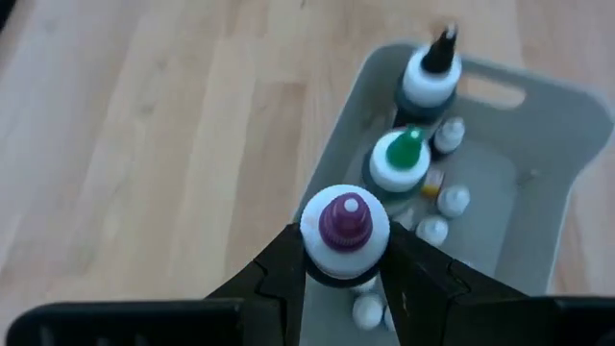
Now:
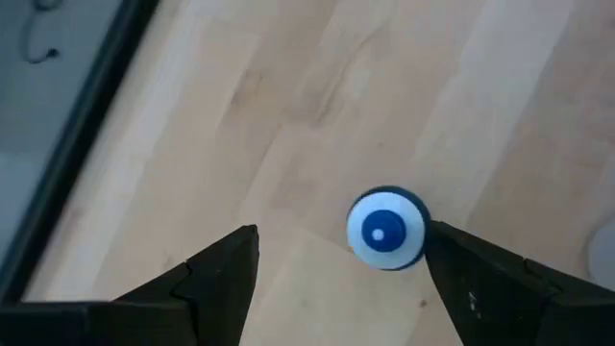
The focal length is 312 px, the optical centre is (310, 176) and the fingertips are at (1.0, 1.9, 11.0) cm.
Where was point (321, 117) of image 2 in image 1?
[84, 265]
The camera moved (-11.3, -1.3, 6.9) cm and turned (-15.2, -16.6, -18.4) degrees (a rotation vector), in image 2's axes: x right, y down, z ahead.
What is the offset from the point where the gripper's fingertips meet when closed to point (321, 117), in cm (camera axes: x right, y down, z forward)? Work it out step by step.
Match in image 1: (84, 265)
Lens distortion: small
With the camera's turn undone = (84, 265) rotated by (15.2, 16.6, 18.4) degrees = (200, 124)
Disparity in x = 200 − 321 = -121 px
Pixels from centre = 200 − 310 = -110 px
Depth = (focal length × move right − pixels from centre × move ahead) ÷ disparity = (312 × (-11.3) − (-110) × 6.9) ÷ (-121) = (-3525.6 − (-759)) ÷ (-121) = -2766.6 ÷ (-121) = 22.9 cm
Right of the camera = (x − centre x) × depth ÷ focal length = (321 − 310) × 22.9 ÷ 312 = 0.8 cm
Down from the camera = (y − centre y) × depth ÷ focal length = (117 − 176) × 22.9 ÷ 312 = -4.3 cm
Offset = (right, down, depth) − fingertips = (0.8, -4.3, 22.9) − (1.0, 1.9, 11.0) = (-0.2, -6.2, 11.9) cm
Between the fingers? no
